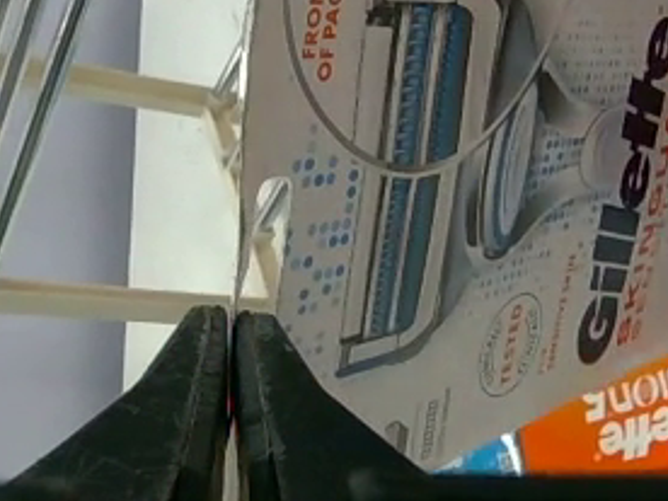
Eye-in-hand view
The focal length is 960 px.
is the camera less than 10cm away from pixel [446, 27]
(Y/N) N.
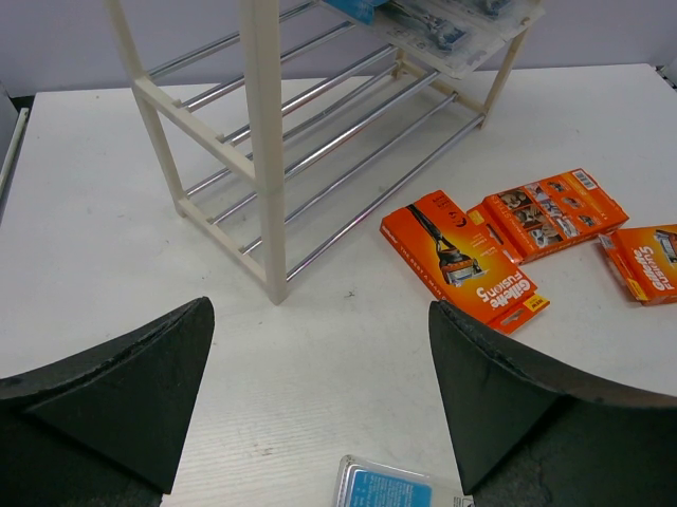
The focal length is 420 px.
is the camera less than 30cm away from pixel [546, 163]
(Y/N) N.
